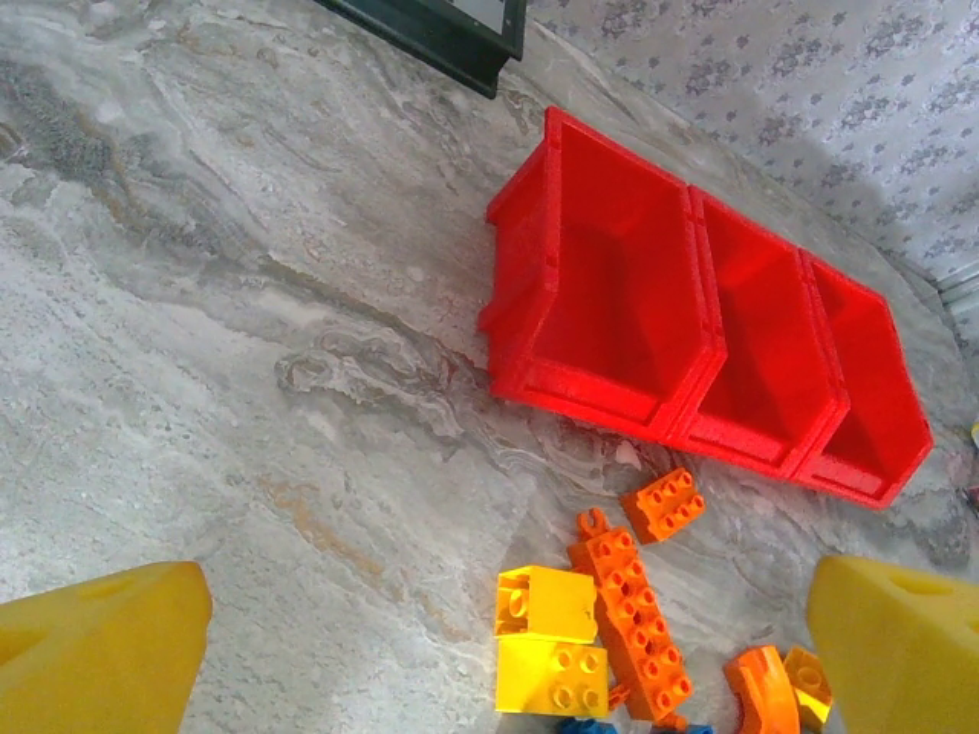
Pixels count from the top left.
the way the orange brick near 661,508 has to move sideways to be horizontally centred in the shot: left.
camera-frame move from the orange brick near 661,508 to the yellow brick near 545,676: 78mm to the left, 60mm down and 85mm back
